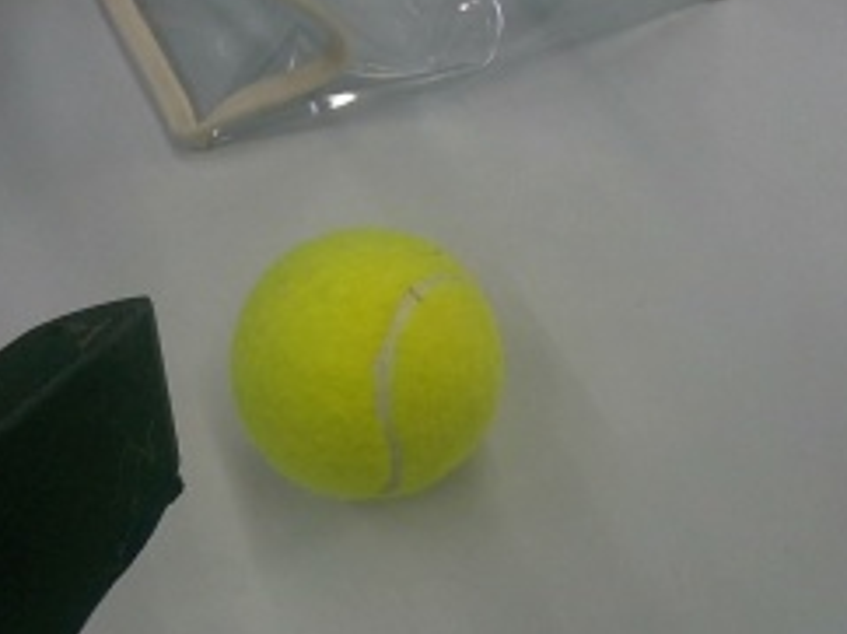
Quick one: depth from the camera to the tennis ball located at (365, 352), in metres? 0.160
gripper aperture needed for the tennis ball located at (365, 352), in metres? 0.061
